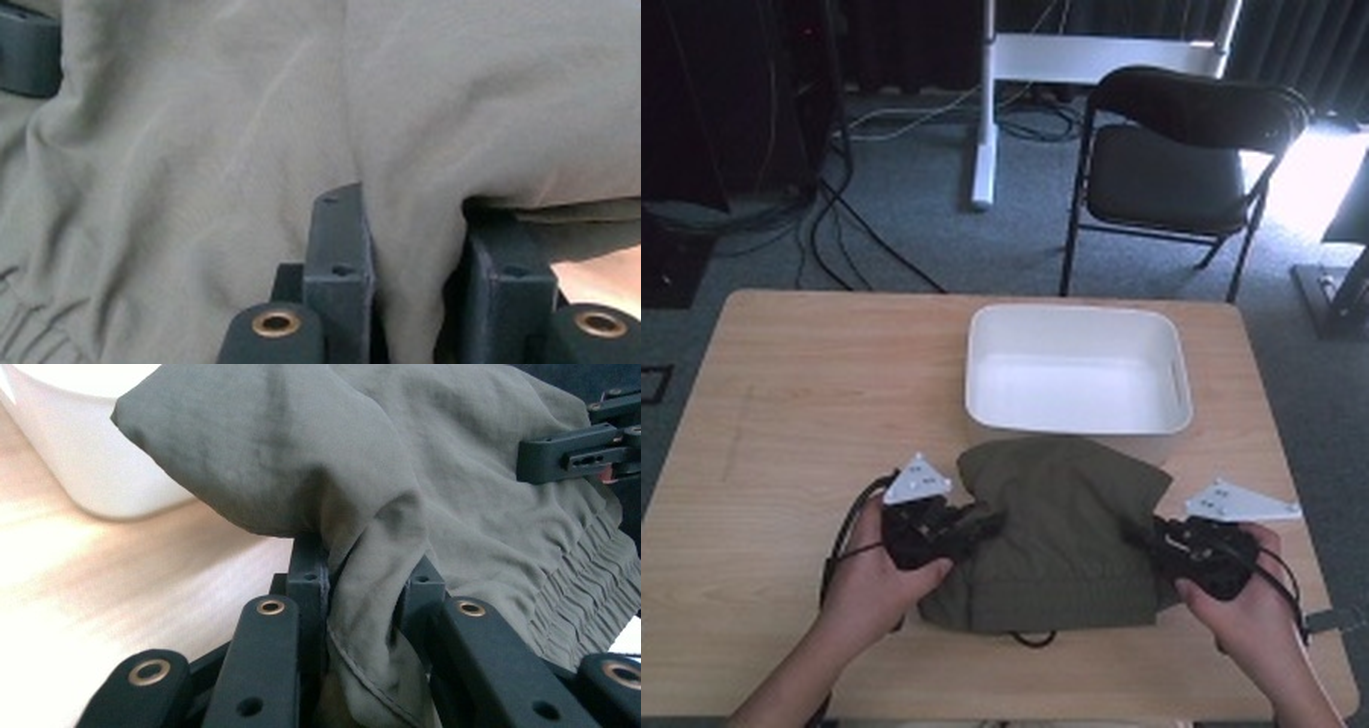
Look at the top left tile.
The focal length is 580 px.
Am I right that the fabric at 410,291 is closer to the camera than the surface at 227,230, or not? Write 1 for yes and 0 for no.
1
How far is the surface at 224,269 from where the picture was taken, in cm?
Around 14.2 cm
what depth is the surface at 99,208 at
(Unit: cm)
Around 17.2 cm
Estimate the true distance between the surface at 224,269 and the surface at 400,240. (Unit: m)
Around 0.066 m
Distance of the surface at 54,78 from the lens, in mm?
Around 177 mm
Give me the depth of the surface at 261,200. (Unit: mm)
Around 147 mm
